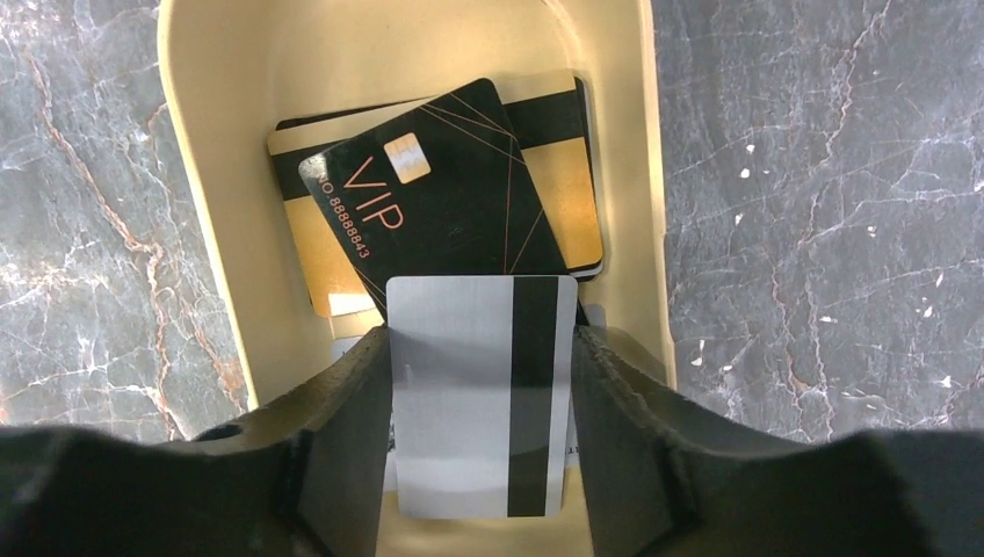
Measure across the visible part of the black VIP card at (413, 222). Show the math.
Actual span ≈ 5.3 cm
Edges: (346, 252), (528, 173)
Apparent span = √((528 - 346)² + (252 - 173)²) = 198 px
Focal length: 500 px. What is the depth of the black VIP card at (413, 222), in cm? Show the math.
Depth = focal length × actual span / apparent span = 500 × 5.3 / 198 = 13.4 cm
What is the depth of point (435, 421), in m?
0.152
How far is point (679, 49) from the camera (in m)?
0.143
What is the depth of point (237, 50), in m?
0.122
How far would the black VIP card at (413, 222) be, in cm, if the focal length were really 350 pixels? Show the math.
Depth = focal length × actual span / apparent span = 350 × 5.3 / 198 = 9.4 cm
